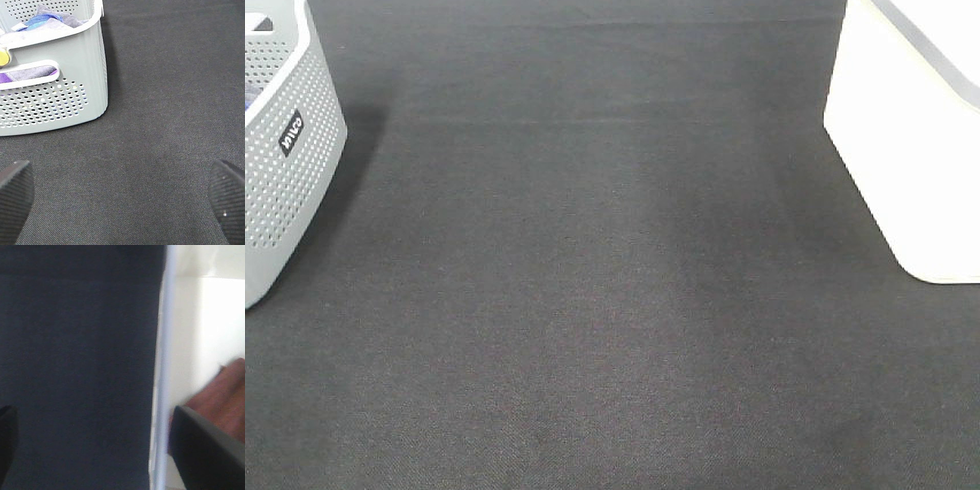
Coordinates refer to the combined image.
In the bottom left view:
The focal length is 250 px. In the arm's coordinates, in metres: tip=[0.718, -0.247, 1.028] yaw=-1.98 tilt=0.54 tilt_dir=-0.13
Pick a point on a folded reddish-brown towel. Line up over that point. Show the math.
Folded reddish-brown towel: pixel (227, 398)
Spot straight below the gripper: (119, 405)
Error right in the image ≈ 0.154 m
Error up in the image ≈ 0.011 m
Image right, in the arm's axes = (cos(yaw), sin(yaw)) = (cos(-1.98), sin(-1.98)) = (-0.398, -0.917)
Image up, in the arm's axes = (-sin(yaw), cos(yaw)) = (0.917, -0.398)
Move = error right × image right + error up × image up = 0.154 × (-0.398, -0.917) + 0.011 × (0.917, -0.398) = (-0.051, -0.146) m
New position = tip + move = (0.718, -0.247) + (-0.051, -0.146) = (0.667, -0.393) m
Distance to move = √((-0.051)² + (-0.146)²) = 0.155 m
Lined up to begin with (within 0.02 m)? 0.155 ≥ 0.02, so no
